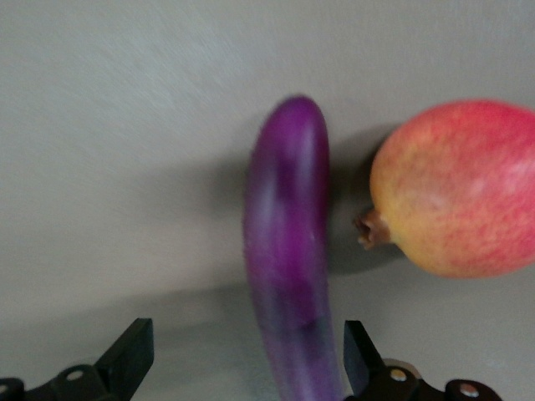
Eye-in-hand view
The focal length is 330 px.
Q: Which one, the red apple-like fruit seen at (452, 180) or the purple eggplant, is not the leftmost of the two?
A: the red apple-like fruit
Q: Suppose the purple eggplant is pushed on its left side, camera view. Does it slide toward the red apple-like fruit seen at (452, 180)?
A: yes
